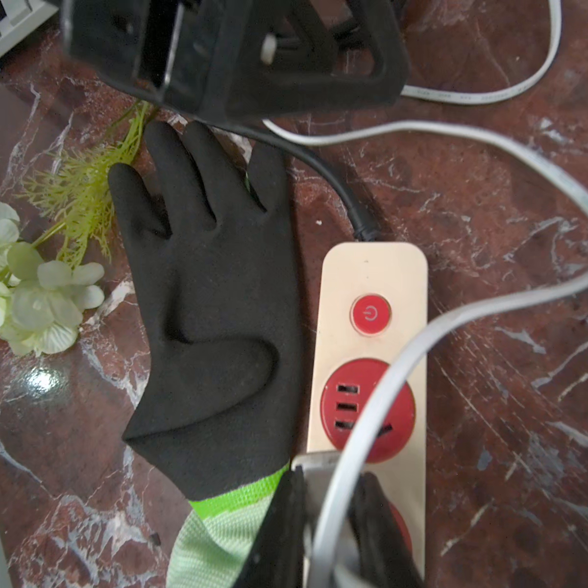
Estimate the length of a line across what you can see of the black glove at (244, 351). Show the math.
Actual span ≈ 8.2 cm
Opposite edges: (150, 356), (304, 348)
Span in pixels = √((304 - 150)² + (356 - 348)²) = 154 px
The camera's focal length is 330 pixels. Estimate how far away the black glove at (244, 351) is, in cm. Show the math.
Depth = focal length × actual span / span in pixels = 330 × 8.2 / 154 = 17.6 cm
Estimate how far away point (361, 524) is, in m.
0.069
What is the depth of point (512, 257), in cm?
16.0
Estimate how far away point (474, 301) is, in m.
0.159
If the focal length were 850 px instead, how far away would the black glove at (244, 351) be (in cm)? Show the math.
Depth = focal length × actual span / span in pixels = 850 × 8.2 / 154 = 45.3 cm
